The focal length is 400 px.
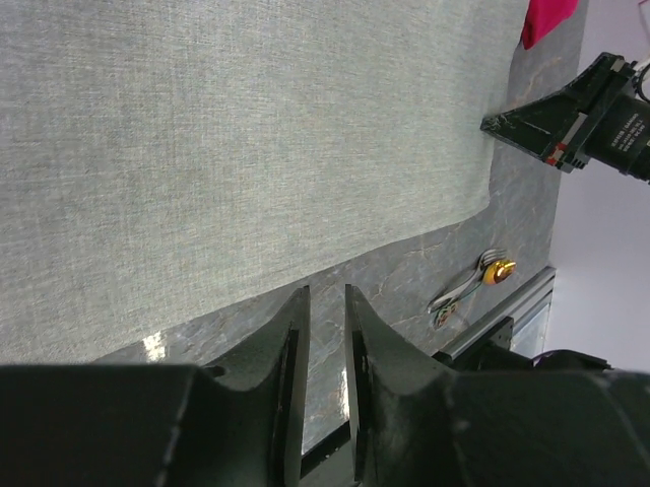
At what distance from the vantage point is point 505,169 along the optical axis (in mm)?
495

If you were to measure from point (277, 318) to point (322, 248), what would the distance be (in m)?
0.19

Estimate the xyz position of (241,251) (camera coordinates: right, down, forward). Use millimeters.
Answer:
(-55, 4, 245)

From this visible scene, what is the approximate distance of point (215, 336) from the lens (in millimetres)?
246

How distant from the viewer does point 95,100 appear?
0.573ft

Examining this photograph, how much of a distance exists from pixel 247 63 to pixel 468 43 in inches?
9.88

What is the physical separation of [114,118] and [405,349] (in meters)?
0.17

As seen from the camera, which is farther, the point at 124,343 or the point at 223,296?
the point at 223,296

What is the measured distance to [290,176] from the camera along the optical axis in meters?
0.26

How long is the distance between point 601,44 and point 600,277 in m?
0.38

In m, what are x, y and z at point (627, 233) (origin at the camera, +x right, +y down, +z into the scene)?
(0.485, -0.019, 0.643)

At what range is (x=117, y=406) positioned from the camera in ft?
0.10

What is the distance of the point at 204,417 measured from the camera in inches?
1.40

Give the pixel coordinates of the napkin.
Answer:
(254,141)

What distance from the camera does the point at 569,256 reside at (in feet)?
2.36

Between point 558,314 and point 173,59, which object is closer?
point 173,59

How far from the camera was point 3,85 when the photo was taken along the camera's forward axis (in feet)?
0.50
